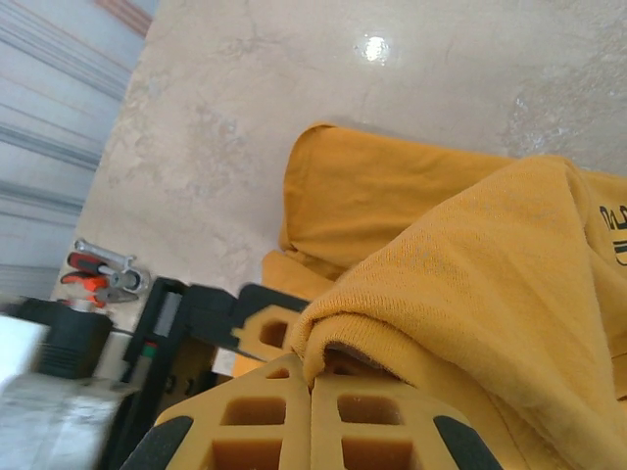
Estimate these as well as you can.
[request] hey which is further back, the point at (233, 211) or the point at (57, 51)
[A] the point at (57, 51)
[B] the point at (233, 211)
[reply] A
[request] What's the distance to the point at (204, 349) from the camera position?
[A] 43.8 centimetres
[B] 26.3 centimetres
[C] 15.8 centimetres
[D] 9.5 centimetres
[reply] C
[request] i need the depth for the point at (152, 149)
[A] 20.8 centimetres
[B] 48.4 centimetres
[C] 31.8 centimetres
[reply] B
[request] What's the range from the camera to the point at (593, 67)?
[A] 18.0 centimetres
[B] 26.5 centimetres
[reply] B
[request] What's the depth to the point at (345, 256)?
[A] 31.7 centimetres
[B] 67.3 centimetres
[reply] A
